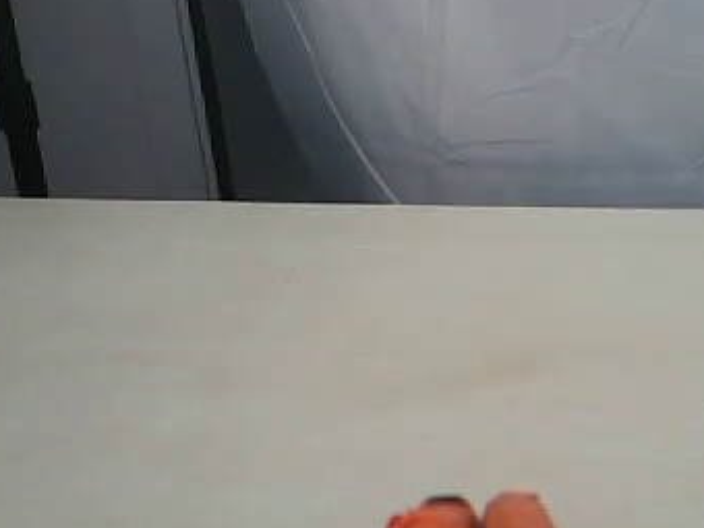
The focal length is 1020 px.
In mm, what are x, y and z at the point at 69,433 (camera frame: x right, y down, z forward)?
(-133, 81, 504)

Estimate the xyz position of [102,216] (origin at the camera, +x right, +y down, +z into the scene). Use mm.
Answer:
(-172, -32, 738)

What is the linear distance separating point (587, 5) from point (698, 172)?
0.492ft

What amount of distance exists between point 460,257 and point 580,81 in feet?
0.587

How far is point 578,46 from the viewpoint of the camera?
71.1 cm

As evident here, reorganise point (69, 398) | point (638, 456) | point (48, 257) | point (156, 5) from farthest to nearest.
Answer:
point (156, 5) → point (48, 257) → point (69, 398) → point (638, 456)

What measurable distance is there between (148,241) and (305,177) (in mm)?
251

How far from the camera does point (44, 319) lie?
0.609 meters

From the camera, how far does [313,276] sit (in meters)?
0.629

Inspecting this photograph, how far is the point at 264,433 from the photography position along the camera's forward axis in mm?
488

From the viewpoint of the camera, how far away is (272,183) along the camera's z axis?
4.153 ft

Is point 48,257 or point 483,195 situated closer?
point 48,257

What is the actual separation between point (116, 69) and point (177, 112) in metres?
0.077

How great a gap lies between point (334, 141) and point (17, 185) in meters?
0.281

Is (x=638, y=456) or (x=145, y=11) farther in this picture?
(x=145, y=11)

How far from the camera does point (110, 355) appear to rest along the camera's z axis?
56.5 cm

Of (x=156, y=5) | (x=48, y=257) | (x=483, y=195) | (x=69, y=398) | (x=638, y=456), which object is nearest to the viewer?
(x=638, y=456)

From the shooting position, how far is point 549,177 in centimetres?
75.7

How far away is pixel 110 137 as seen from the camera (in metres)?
1.217

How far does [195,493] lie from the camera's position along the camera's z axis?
17.87 inches

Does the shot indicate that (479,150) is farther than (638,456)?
Yes

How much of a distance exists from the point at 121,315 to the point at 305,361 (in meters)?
0.125

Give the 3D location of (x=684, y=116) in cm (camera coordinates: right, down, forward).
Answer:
(23.9, -10.6, 71.9)
